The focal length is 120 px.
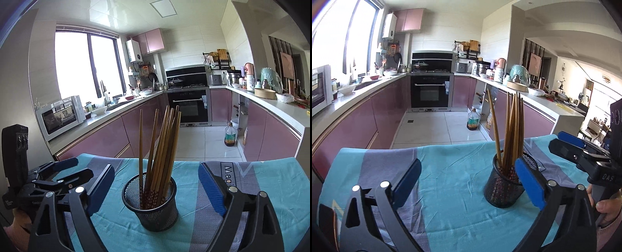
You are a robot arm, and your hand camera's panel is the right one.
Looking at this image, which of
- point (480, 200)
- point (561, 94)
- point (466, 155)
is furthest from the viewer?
point (561, 94)

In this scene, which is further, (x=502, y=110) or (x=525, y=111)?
(x=502, y=110)

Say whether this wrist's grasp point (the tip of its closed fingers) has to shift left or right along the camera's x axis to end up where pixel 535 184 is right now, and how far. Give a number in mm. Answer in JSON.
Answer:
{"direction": "right", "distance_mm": 53}

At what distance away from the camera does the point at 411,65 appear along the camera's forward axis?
78.16 inches

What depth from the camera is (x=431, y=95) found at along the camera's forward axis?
2127 millimetres

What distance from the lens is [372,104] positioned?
68.6 cm

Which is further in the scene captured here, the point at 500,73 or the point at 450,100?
the point at 450,100

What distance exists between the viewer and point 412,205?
0.543ft

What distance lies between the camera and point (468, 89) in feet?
7.411

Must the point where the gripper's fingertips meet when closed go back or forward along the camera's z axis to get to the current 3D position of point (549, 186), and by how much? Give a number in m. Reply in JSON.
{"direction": "back", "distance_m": 0.070}

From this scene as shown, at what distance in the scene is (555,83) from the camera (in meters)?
3.459

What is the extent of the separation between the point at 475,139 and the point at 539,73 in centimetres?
341.4

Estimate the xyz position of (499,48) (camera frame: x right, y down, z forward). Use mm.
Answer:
(539, -1257, 1625)

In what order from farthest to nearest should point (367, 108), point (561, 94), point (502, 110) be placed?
point (561, 94), point (502, 110), point (367, 108)

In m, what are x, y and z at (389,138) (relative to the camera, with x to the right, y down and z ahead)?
(-0.841, 0.147, 1.080)

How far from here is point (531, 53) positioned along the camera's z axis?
2661 millimetres

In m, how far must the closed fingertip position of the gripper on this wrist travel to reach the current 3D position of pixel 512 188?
0.112

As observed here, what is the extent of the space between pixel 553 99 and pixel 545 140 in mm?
924

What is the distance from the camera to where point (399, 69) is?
6.014 ft

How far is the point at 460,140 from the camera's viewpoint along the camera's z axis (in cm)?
158.6

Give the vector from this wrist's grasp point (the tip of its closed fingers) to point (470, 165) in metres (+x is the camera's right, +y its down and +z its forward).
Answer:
(0.008, 0.066, 0.152)

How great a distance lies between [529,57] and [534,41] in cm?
61.2

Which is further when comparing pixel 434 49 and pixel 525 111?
pixel 434 49

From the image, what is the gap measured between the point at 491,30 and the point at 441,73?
1.331 meters

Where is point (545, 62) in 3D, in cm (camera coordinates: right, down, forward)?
(275.6, -220.1, 305.5)

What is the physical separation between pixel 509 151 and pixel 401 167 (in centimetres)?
24.4

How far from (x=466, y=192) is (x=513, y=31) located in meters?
2.003
